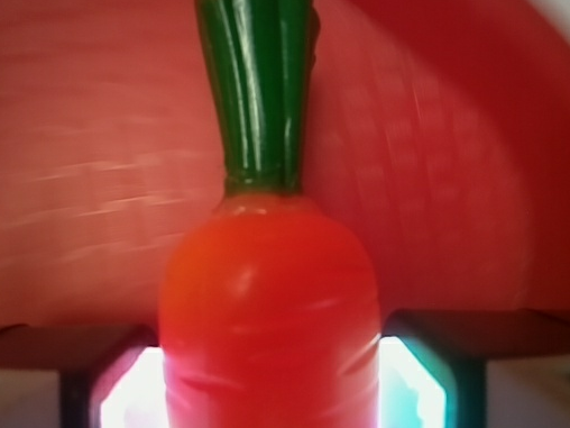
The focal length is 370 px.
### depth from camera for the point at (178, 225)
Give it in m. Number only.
0.079

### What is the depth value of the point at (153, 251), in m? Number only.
0.077

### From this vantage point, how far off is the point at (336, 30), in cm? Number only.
8.9

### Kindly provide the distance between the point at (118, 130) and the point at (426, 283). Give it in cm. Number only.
7.8

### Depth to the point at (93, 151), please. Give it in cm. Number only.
7.6

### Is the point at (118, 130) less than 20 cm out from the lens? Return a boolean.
True

